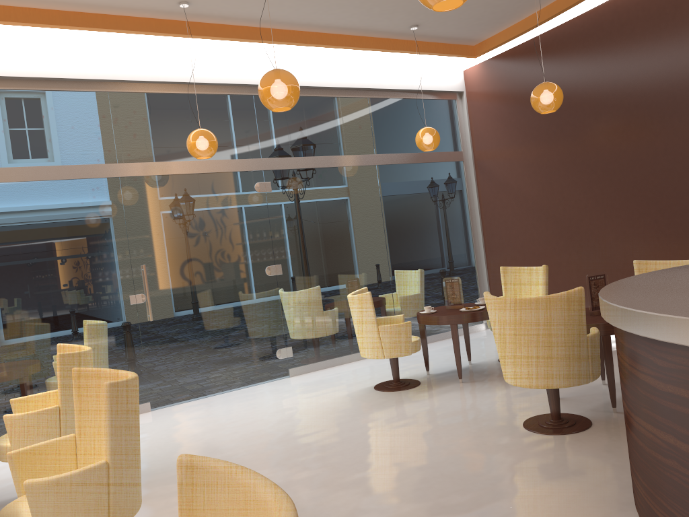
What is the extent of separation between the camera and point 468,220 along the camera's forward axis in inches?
344

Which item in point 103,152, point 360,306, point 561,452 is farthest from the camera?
point 103,152

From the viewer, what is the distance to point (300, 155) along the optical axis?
7380mm

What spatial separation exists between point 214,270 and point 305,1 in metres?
3.04

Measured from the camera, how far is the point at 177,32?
20.1ft

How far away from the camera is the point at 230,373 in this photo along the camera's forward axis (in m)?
6.80

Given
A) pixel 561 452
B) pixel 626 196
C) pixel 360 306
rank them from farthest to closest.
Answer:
pixel 626 196, pixel 360 306, pixel 561 452

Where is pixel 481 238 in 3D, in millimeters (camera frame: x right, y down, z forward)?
(2008, -291, 8752)

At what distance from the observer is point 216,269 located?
6.77 metres

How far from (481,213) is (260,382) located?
13.3 ft

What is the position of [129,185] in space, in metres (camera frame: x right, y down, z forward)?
(-2.28, -0.77, 6.33)

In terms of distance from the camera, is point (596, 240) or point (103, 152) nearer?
point (103, 152)

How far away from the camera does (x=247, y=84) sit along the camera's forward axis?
699cm

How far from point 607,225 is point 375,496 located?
482 centimetres

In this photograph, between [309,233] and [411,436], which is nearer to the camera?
[411,436]

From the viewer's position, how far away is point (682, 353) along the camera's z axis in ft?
6.96

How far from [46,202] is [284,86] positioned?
3.19 metres

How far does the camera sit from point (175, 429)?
5.49 metres

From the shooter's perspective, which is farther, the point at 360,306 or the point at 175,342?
the point at 175,342

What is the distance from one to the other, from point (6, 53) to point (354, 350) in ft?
16.4

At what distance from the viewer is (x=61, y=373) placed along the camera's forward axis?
3936 millimetres

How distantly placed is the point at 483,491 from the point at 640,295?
58.0 inches

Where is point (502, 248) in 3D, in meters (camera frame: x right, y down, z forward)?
(2.24, -0.15, 8.45)
